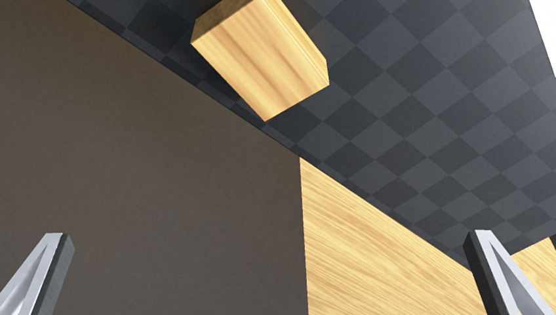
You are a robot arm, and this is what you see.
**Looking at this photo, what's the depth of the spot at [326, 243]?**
It's about 1704 millimeters away.

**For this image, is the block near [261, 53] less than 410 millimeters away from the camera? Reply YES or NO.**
YES

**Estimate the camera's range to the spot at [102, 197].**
About 368 millimeters.

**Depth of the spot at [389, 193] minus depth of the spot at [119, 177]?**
Looks like -114 millimeters.

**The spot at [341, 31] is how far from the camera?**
Its depth is about 208 millimeters.

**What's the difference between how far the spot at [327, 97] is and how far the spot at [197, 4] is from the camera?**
The gap is 32 millimeters.

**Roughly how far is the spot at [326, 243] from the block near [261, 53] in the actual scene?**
roughly 1558 millimeters

